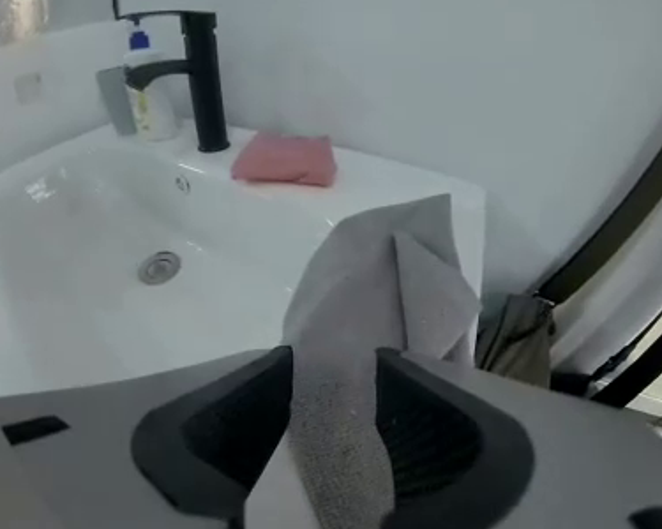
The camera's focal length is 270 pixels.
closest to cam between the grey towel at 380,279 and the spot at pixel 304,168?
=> The grey towel at 380,279.
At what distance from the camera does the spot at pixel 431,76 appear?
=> ~226 mm.
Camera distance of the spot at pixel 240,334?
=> ~279 mm.
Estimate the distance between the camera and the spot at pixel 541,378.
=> ~256 mm.
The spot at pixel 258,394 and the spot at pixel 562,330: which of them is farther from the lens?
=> The spot at pixel 562,330.
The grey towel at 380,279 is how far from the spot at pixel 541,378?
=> ~259 mm.
